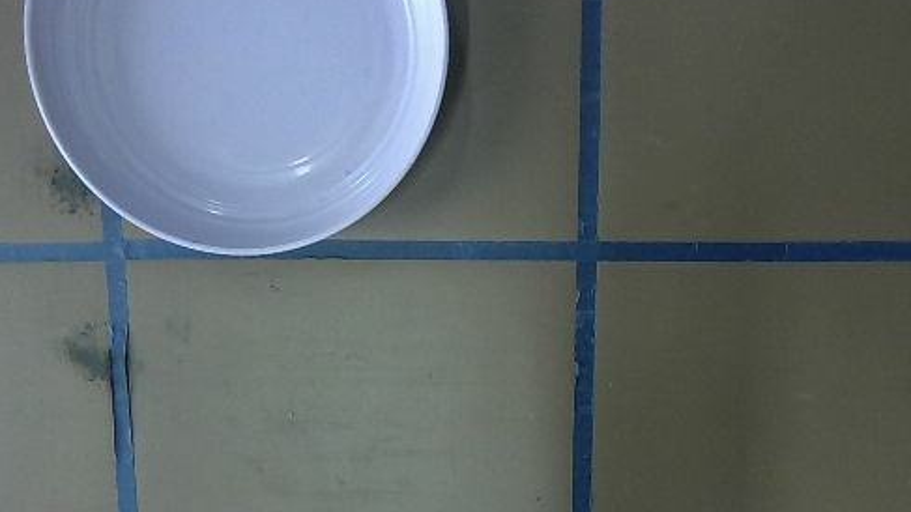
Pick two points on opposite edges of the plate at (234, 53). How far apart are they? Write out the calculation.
Actual span ≈ 19.8 cm
Edges: (25, 56), (448, 56)
Span in pixels = 448 - 25 = 423 px
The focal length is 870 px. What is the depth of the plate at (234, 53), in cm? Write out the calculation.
Distance from the camera = focal length * actual span / span in pixels = 870 * 19.8 / 423 = 40.7 cm
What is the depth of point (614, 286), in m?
0.432
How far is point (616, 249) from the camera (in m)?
0.429
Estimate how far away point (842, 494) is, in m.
0.442
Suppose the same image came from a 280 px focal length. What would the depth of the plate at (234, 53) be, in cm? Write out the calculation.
Distance from the camera = focal length * actual span / span in pixels = 280 * 19.8 / 423 = 13.1 cm
